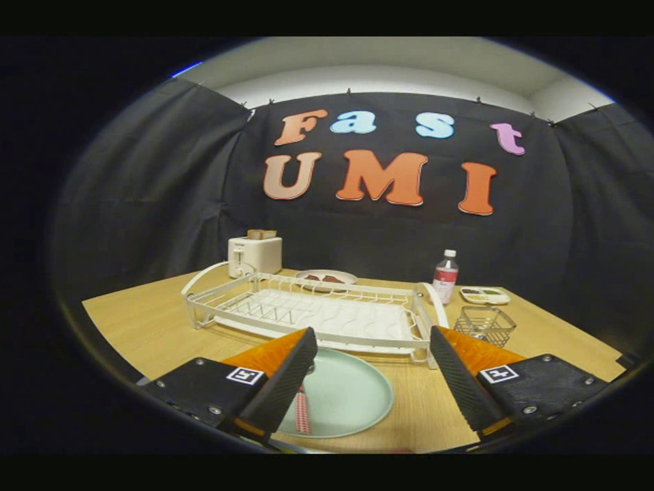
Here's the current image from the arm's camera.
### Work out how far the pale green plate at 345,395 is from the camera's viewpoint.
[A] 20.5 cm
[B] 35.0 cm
[A]

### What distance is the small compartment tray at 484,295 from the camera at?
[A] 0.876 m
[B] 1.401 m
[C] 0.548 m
[C]

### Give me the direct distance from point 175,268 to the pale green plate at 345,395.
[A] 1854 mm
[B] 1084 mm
[B]

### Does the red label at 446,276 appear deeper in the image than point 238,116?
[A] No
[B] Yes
[A]

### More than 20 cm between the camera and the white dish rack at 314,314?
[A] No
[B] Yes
[B]

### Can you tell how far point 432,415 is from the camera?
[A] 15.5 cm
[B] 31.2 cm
[A]

